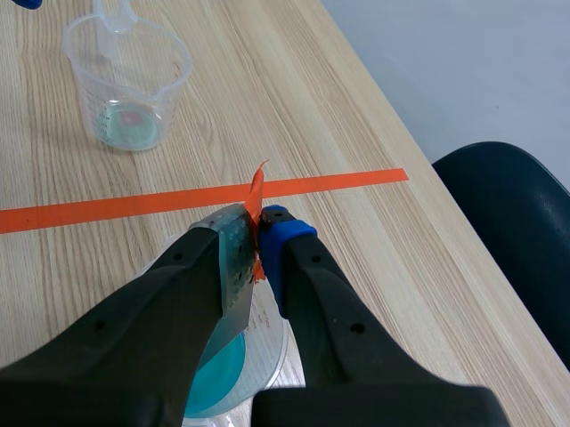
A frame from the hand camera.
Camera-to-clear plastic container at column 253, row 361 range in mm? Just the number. 238
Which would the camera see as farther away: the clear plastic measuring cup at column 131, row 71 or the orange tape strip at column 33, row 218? clear plastic measuring cup
